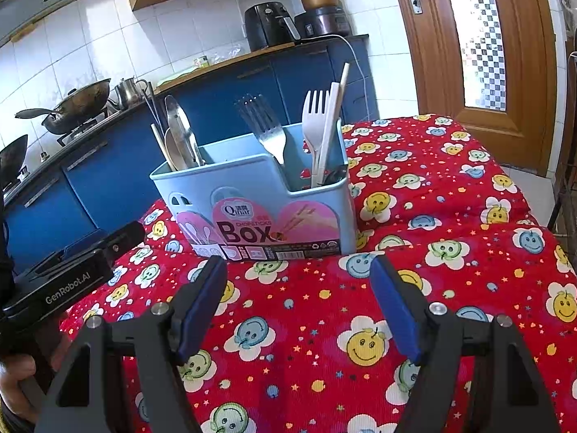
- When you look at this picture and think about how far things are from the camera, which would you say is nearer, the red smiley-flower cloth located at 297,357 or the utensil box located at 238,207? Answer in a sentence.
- Out of the red smiley-flower cloth located at 297,357 and the utensil box located at 238,207, closest to the camera is the red smiley-flower cloth.
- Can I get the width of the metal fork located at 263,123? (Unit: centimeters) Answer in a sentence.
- Measured across, the metal fork located at 263,123 comes to 2.6 centimeters.
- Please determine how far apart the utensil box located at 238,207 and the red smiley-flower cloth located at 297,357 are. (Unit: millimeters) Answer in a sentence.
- The distance from the utensil box located at 238,207 to the red smiley-flower cloth located at 297,357 is 129 millimeters.
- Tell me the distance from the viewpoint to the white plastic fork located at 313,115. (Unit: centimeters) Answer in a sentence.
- The distance between the lens and the white plastic fork located at 313,115 is 22.0 centimeters.
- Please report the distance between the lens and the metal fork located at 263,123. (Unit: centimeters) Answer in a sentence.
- The camera is separated from the metal fork located at 263,123 by 22.9 centimeters.
